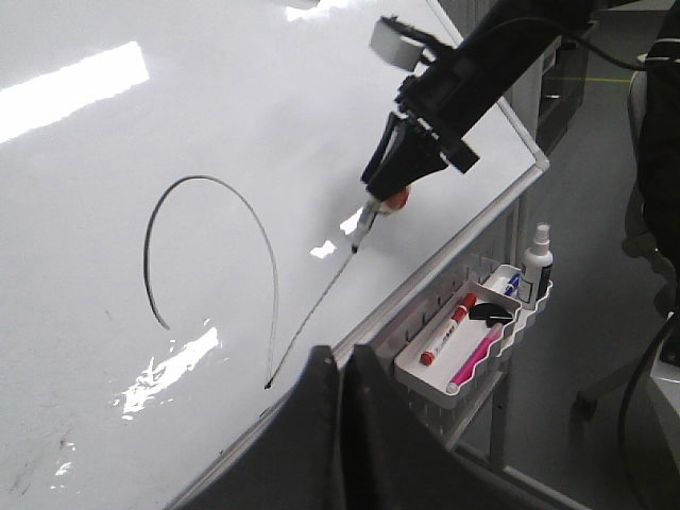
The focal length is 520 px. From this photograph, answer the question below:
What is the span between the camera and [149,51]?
45.6 cm

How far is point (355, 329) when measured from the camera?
47.8 cm

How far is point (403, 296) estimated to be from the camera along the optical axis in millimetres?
524

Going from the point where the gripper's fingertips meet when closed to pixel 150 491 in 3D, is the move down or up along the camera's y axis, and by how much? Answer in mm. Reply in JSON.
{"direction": "down", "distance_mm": 136}

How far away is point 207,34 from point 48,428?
1.174 feet

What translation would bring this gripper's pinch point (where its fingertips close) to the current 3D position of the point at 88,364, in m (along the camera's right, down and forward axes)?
(-0.167, 0.054, 0.235)

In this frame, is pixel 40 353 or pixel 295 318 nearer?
pixel 40 353

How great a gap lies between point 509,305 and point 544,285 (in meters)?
0.090

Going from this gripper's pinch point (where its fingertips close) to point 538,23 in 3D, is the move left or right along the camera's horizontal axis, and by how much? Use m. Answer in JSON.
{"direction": "right", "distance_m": 0.152}

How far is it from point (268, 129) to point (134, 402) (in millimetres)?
267

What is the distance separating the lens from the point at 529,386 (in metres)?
1.539

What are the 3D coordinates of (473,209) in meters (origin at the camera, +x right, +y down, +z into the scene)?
(0.162, -0.029, 0.640)

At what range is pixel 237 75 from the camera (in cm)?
50.2

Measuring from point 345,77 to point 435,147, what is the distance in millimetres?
189

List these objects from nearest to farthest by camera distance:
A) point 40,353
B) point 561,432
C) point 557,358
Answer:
point 40,353 < point 561,432 < point 557,358

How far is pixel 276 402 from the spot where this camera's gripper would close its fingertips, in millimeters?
319

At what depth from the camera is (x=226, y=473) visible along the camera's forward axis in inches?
2.69

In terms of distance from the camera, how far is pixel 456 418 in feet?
2.923

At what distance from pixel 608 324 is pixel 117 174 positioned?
5.568ft

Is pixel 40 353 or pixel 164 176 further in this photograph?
pixel 164 176

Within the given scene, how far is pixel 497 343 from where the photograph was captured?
2.221 feet

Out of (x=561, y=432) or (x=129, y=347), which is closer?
(x=129, y=347)

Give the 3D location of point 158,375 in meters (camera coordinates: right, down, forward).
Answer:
(-0.129, 0.100, 0.373)

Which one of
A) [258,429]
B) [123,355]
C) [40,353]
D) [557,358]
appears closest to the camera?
[40,353]

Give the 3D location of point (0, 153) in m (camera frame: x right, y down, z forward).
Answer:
(-0.233, -0.055, 0.362)

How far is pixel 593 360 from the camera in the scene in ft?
5.225

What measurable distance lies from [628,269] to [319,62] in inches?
68.45
